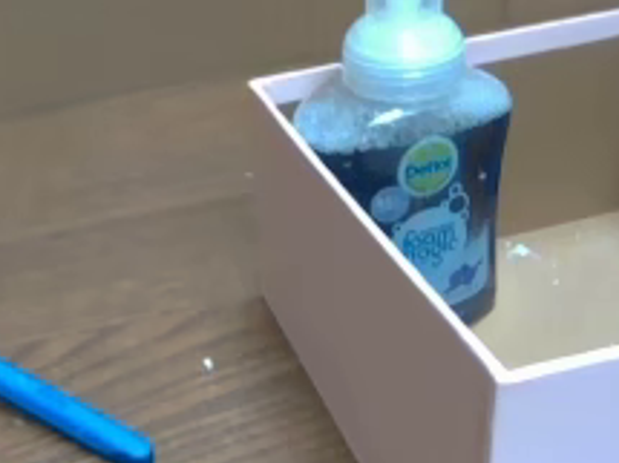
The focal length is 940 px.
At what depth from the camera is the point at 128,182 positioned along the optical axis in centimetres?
51.3

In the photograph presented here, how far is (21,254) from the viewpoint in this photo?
0.452 m

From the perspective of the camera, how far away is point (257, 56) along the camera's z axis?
25.10 inches

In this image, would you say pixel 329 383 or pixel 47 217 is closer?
pixel 329 383

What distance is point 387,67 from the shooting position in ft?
1.082

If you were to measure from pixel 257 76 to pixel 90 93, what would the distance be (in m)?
0.115

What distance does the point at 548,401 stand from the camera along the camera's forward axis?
228 mm

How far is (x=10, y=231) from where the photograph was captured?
47.1 cm

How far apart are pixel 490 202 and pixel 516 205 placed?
0.075 metres

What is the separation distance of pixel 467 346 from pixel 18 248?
29.3 cm

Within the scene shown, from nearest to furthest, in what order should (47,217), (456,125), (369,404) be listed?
(369,404)
(456,125)
(47,217)

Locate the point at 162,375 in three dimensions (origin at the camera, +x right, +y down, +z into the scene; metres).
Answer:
(-0.060, 0.058, 0.376)

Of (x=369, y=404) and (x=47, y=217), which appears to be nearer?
(x=369, y=404)

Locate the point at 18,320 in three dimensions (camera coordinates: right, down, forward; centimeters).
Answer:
(-13.0, 4.0, 40.6)

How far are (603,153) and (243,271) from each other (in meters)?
0.170

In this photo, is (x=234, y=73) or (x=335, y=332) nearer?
(x=335, y=332)

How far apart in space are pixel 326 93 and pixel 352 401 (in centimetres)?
11.1

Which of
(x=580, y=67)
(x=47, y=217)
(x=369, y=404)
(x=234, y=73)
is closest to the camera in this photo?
(x=369, y=404)

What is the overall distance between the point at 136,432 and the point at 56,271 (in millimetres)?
121

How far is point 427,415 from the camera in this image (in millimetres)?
265

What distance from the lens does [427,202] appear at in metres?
0.354

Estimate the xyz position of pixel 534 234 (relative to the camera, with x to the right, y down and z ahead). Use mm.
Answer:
(101, 1, 456)

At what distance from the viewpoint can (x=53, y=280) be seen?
43.5cm
